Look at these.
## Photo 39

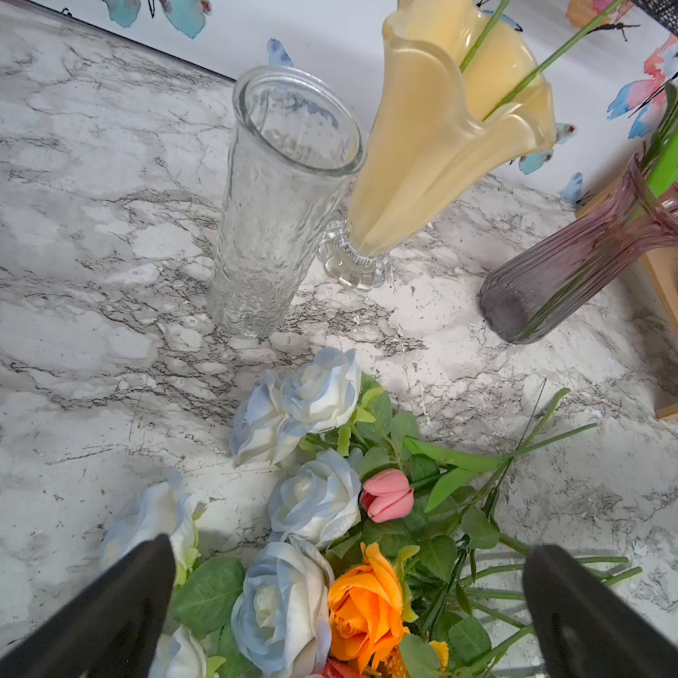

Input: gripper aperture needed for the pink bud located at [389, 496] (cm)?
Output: 3.7cm
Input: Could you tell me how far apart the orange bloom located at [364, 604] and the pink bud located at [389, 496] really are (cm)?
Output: 6.8cm
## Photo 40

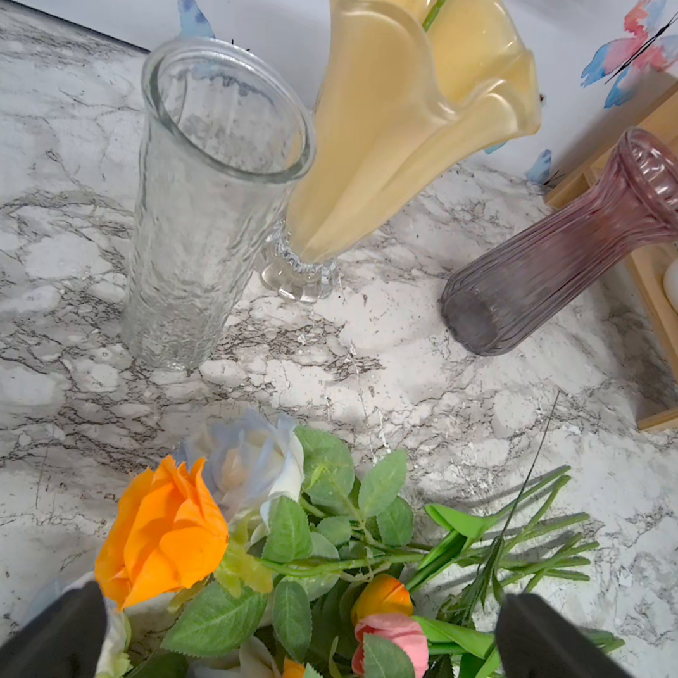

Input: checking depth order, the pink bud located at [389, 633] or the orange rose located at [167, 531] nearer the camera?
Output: The orange rose
